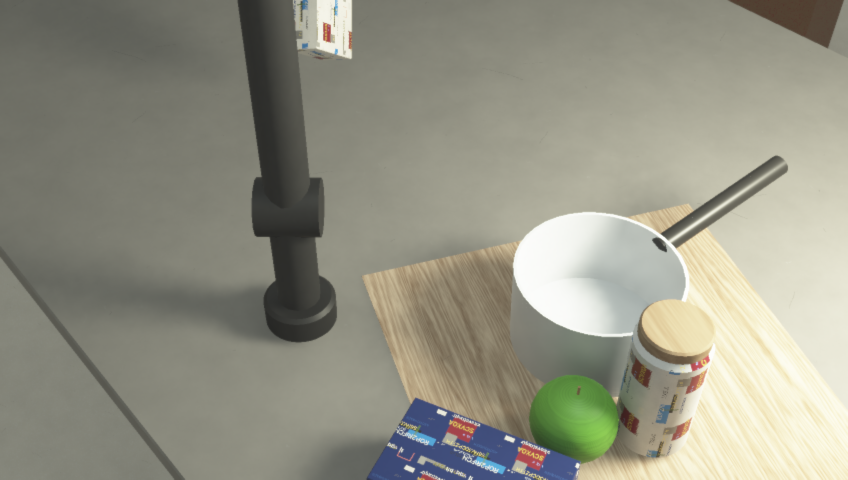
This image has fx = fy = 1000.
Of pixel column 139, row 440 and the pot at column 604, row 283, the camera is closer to the pot at column 604, row 283.
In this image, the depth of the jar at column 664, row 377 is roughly 84.4 centimeters.
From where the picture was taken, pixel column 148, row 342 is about 102.8 centimeters away.
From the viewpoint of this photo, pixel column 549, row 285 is 108.3 centimeters away.
